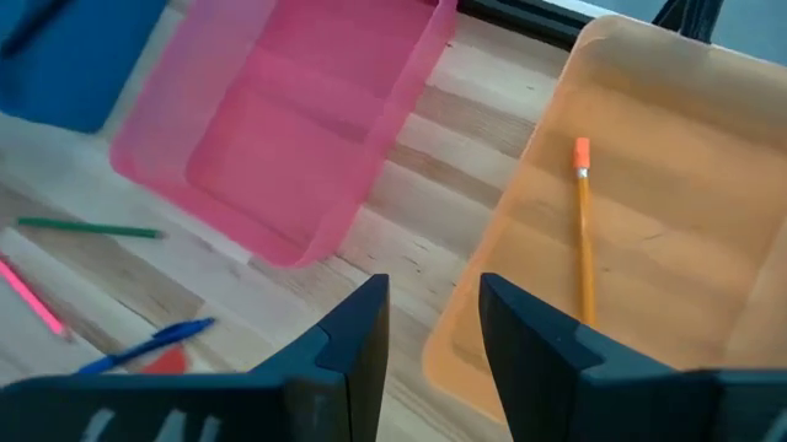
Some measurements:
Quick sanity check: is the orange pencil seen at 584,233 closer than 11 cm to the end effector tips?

no

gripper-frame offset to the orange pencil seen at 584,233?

right: 12.2 cm / down: 5.3 cm / forward: 17.2 cm

